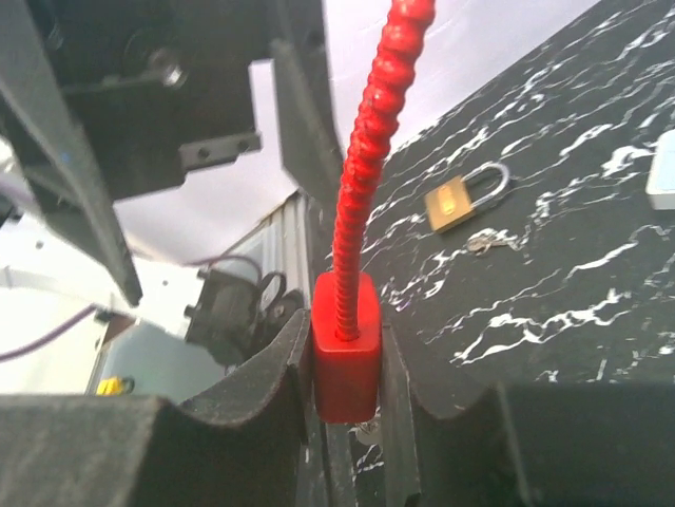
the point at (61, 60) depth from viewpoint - 178 mm
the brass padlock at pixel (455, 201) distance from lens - 516 mm
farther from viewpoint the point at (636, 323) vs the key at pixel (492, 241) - The key at pixel (492, 241)
